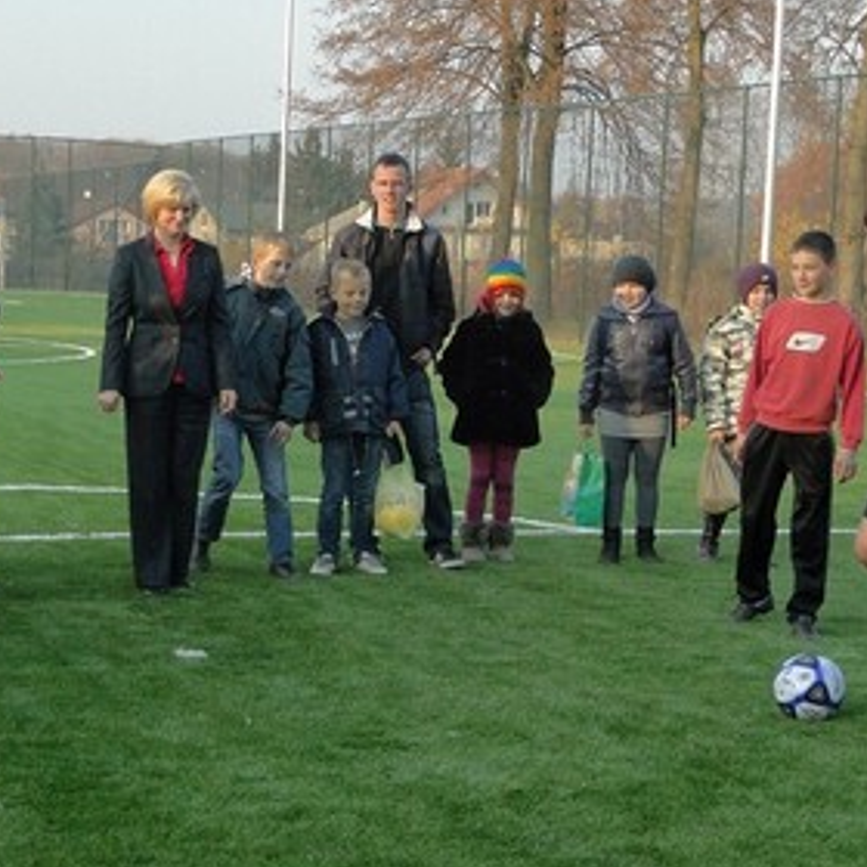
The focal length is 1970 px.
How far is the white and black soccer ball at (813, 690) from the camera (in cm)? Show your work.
Edges: (772, 686), (846, 686)
Actual size ≈ 26.8 cm
Size in the image = 846 − 772 = 74 px
Depth = focal length × actual size ÷ size in the image = 1970 × 26.8 ÷ 74 = 713.5 cm
